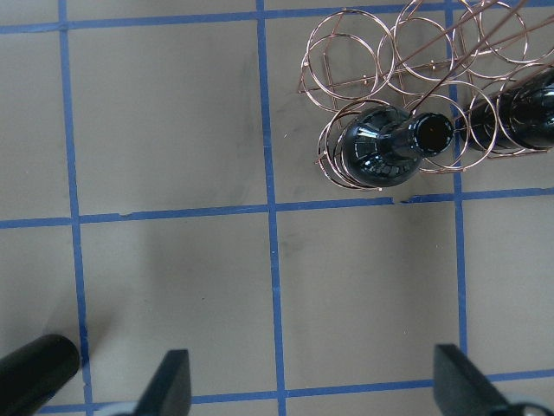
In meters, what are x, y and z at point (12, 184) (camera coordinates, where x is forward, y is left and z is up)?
(0.493, 0.333, 0.026)

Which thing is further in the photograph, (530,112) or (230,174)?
(230,174)

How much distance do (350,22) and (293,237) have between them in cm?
27.7

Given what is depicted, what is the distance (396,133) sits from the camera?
285 millimetres

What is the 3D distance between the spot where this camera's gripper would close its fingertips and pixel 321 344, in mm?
374

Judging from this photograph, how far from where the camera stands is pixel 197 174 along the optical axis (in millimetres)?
499

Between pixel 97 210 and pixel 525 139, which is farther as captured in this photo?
pixel 97 210

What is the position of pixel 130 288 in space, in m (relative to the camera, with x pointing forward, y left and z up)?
(0.502, 0.190, -0.104)

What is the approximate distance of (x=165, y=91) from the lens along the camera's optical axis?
493mm

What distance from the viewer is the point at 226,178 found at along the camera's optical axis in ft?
1.640

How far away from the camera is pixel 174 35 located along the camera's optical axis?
1.610ft

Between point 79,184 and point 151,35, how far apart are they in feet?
0.670

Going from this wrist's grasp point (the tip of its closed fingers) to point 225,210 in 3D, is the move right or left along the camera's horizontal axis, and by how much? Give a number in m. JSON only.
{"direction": "left", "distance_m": 0.081}

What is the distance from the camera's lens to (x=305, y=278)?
508mm

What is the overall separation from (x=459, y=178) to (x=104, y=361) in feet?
1.662

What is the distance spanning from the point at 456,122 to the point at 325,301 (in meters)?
0.280

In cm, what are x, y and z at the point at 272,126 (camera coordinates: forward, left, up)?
(49.9, 1.2, 9.9)

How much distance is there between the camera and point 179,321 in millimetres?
506

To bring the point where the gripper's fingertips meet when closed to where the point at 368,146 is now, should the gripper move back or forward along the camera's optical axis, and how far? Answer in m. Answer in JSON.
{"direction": "forward", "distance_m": 0.171}

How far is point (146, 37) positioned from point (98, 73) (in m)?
0.074

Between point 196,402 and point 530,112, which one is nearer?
point 530,112

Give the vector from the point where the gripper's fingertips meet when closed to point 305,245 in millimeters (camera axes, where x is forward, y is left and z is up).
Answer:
(347, -20, 9)

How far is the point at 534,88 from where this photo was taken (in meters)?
0.360

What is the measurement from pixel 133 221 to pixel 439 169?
37.1cm

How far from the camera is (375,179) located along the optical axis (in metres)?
0.343
